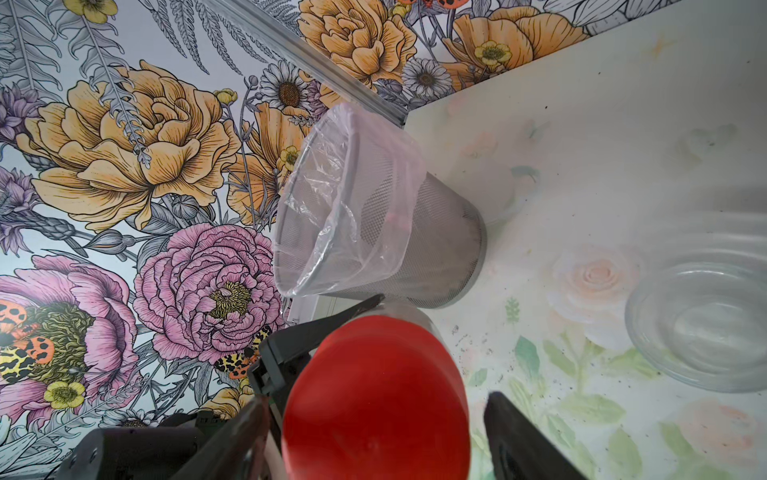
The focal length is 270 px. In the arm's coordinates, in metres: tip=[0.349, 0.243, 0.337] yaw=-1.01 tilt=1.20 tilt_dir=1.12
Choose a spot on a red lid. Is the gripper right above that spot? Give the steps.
Red lid: at (376, 421)
Where the gripper would land: (378, 404)
Error right in the image ~ 0.011 m
Error up in the image ~ -0.003 m
Image right, in the arm's axes = (cos(yaw), sin(yaw)) = (cos(-1.01), sin(-1.01)) = (0.532, -0.847)
Image up, in the arm's axes = (-sin(yaw), cos(yaw)) = (0.847, 0.532)
Move = error right * image right + error up * image up = 0.011 * (0.532, -0.847) + (-0.003) * (0.847, 0.532) = (0.003, -0.011) m
New position = tip + move = (0.349, 0.243) + (0.003, -0.011) = (0.352, 0.232) m
Length of the move = sqrt(0.003**2 + (-0.011)**2) = 0.011 m
Lined up (within 0.02 m)? 0.011 < 0.02, so yes
